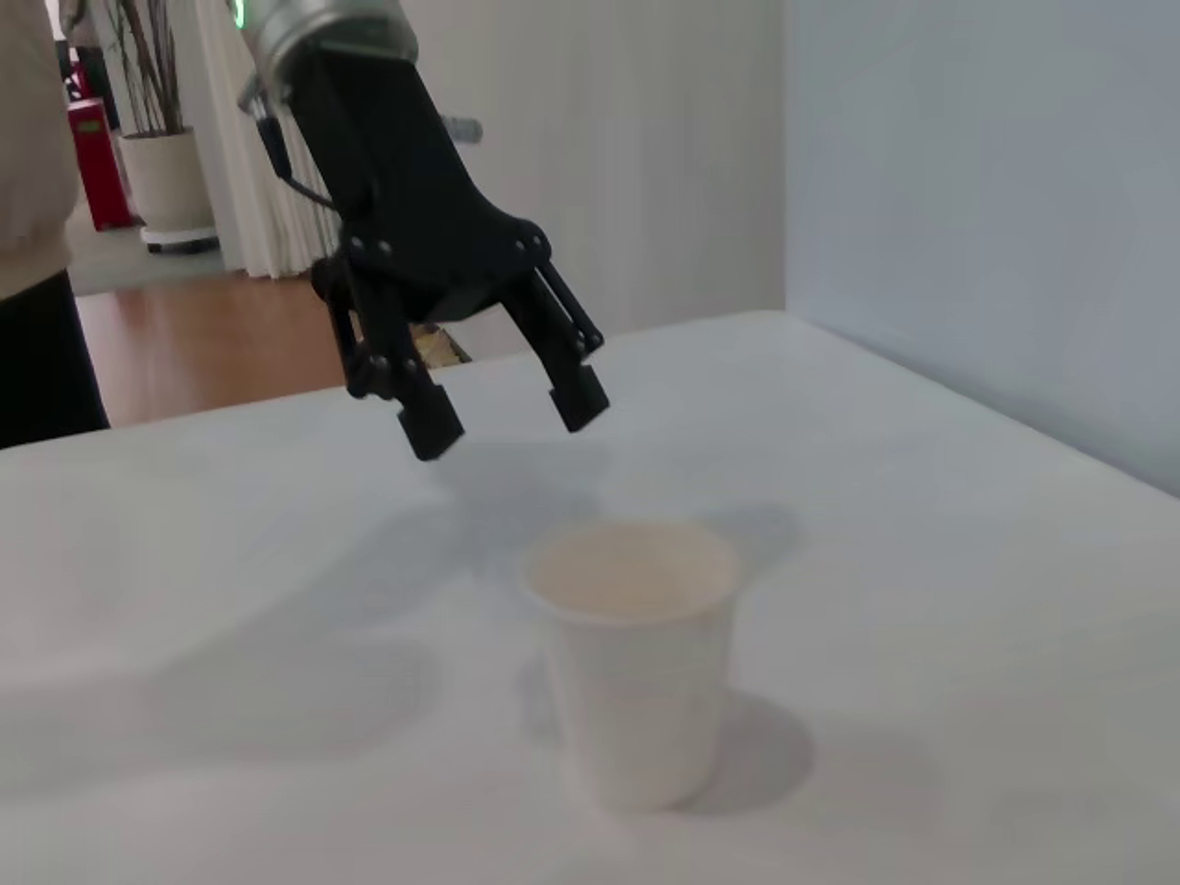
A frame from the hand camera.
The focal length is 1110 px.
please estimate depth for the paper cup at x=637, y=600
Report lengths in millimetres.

397 mm or so.

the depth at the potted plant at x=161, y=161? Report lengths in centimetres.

Around 374.5 cm.

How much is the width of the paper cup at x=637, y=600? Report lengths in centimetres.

Around 5.8 cm, I'd say.

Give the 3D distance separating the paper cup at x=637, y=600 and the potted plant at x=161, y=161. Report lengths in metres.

Best guess: 3.794 m.

